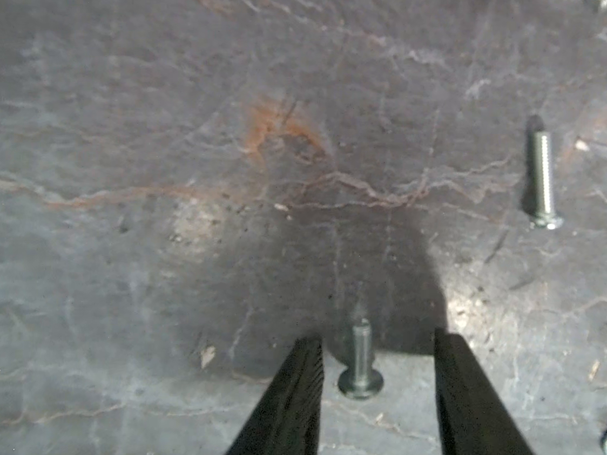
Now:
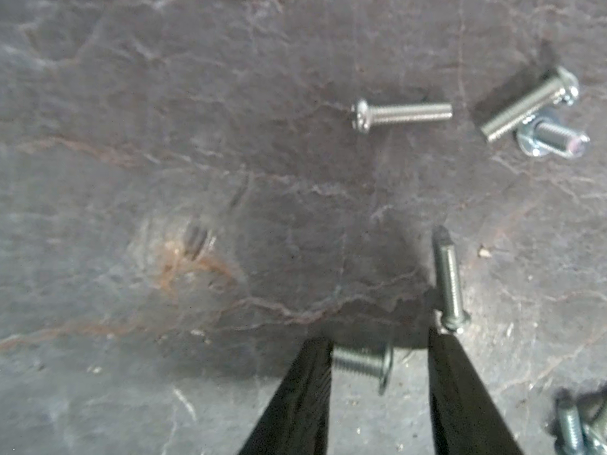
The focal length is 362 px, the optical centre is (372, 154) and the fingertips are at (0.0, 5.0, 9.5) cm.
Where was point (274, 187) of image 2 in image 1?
[370, 48]
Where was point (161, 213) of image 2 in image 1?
[255, 68]
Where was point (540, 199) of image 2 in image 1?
out of view
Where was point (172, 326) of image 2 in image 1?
[256, 197]
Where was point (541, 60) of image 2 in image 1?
out of view
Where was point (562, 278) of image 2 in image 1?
out of view
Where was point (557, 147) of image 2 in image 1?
out of view
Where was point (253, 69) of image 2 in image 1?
out of view
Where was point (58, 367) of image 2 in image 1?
[142, 231]
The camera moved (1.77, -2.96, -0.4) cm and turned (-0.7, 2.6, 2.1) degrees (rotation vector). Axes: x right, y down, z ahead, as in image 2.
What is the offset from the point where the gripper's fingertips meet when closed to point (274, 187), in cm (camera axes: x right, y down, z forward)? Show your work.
Match in image 1: (370, 48)
Lens distortion: small
Without the rotation = (370, 48) rotated by (0.7, -2.6, -2.1) degrees = (350, 43)
Shift in y = 43 - 187 = -144 px
Pixels from centre = 43 - 154 = -111 px
Depth = (focal length * move down - pixels from centre * move ahead) / shift = (362 * (-2.96) - (-111) * (-0.4)) / (-144) = (-1071.52 - 44.4) / (-144) = -1115.92 / (-144) = 7.7 cm
Right of the camera = (x - centre x) * depth / focal length = (274 - 372) * 7.7 / 362 = -2.1 cm
Down from the camera = (y - centre y) * depth / focal length = (187 - 154) * 7.7 / 362 = 0.7 cm
Offset = (right, down, depth) - fingertips = (-2.1, 0.7, 7.7) - (0.0, 5.0, 9.5) = (-2.1, -4.3, -1.8) cm
Between the fingers? no
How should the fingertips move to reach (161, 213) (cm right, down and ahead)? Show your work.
Match in image 1: (255, 68)
Lens distortion: small
Without the rotation = (255, 68) rotated by (0.7, -2.6, -2.1) degrees = (233, 67)
Shift in y = 67 - 213 = -146 px
Pixels from centre = 67 - 154 = -87 px
Depth = (focal length * move down - pixels from centre * move ahead) / shift = (362 * (-2.96) - (-87) * (-0.4)) / (-146) = (-1071.52 - 34.8) / (-146) = -1106.32 / (-146) = 7.6 cm
Right of the camera = (x - centre x) * depth / focal length = (161 - 372) * 7.6 / 362 = -4.4 cm
Down from the camera = (y - centre y) * depth / focal length = (213 - 154) * 7.6 / 362 = 1.2 cm
Offset = (right, down, depth) - fingertips = (-4.4, 1.2, 7.6) - (0.0, 5.0, 9.5) = (-4.4, -3.8, -1.9) cm
Between the fingers? no
